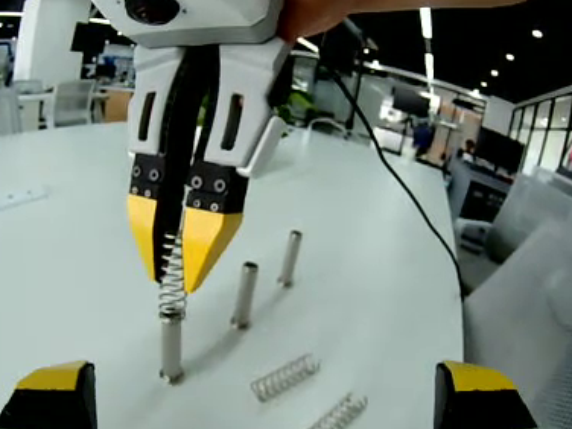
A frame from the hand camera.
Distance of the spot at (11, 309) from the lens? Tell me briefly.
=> From where the picture was taken, the spot at (11, 309) is about 0.183 m away.
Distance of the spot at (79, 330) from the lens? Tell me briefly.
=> From where the picture was taken, the spot at (79, 330) is about 0.194 m away.
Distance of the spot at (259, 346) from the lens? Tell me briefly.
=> From where the picture was taken, the spot at (259, 346) is about 0.233 m away.
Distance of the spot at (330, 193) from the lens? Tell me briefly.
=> From where the picture was taken, the spot at (330, 193) is about 0.674 m away.
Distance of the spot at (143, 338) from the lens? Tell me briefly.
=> From where the picture was taken, the spot at (143, 338) is about 0.209 m away.
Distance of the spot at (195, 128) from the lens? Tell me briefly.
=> From where the picture was taken, the spot at (195, 128) is about 0.171 m away.
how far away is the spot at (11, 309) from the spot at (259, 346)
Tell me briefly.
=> Measured in 3D, the distance from the spot at (259, 346) to the spot at (11, 309) is 0.211 m.
